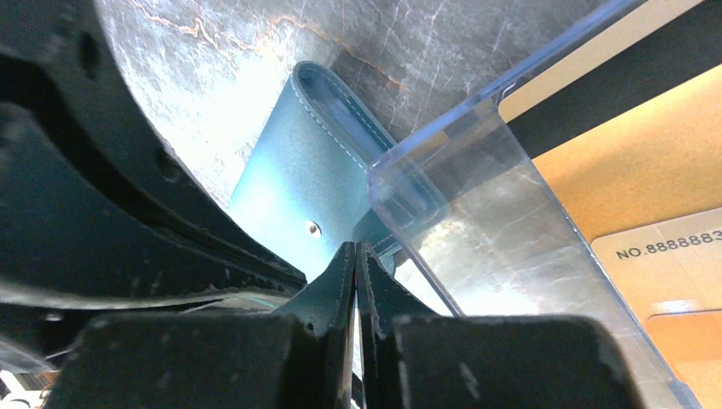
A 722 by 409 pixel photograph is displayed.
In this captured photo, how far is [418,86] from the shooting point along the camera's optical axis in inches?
4.79

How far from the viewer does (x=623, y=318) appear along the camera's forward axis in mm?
117

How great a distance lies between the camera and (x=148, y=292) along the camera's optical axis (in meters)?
0.077

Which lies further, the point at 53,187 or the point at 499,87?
the point at 499,87

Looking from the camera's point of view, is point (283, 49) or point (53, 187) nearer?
point (53, 187)

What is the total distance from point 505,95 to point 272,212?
114 millimetres

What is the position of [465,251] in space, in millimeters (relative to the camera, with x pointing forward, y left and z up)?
(143, -41, -18)

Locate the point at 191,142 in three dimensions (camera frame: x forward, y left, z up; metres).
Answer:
(0.237, 0.108, 0.041)

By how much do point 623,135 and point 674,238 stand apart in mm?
31

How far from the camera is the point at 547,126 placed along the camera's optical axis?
102 mm

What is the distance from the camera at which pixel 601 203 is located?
0.336ft

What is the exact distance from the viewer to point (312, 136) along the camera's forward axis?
0.139m

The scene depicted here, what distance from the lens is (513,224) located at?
0.125 metres

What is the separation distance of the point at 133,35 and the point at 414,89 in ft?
0.624

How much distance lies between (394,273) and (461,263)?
0.113ft

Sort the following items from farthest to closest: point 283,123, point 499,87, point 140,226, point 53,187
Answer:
1. point 283,123
2. point 499,87
3. point 140,226
4. point 53,187

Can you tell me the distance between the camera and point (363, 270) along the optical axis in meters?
0.107
